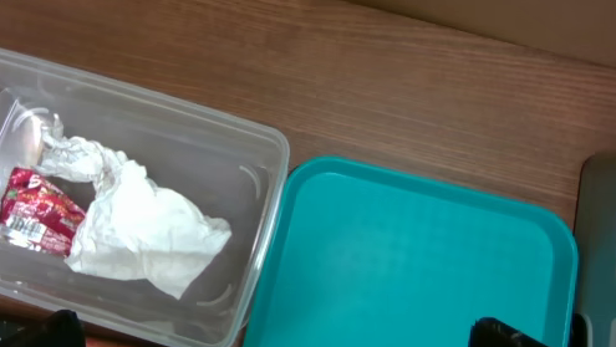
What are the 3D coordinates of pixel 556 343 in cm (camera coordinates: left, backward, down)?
(-24.1, -40.2, 16.6)

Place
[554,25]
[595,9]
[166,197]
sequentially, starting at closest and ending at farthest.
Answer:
1. [166,197]
2. [595,9]
3. [554,25]

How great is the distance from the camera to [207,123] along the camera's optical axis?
348 millimetres

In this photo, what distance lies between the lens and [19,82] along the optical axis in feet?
1.225

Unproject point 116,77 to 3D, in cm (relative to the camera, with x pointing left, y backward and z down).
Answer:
(21.3, -43.6, -10.6)

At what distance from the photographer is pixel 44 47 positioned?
0.436 m

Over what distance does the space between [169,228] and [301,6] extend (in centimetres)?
28.9

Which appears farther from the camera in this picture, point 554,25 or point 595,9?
point 554,25

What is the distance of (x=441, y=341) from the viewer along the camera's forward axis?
1.324 feet

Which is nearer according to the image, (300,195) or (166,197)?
(166,197)

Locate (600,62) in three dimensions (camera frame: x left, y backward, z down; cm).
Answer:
(-32.5, -48.0, -12.3)

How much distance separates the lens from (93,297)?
378 millimetres

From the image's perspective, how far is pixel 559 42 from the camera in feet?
1.516

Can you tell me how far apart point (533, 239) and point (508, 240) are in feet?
0.086

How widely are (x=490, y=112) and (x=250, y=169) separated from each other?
27.1cm

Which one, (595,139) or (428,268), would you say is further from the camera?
(595,139)

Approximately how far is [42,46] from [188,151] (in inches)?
8.28

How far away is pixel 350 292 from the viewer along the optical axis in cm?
40.6

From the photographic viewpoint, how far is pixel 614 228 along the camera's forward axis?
395 mm

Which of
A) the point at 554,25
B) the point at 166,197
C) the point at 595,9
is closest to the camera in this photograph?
the point at 166,197

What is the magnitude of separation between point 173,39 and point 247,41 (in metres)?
0.083

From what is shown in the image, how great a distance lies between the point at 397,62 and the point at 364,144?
10.4 cm

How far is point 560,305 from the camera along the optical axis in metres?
0.411
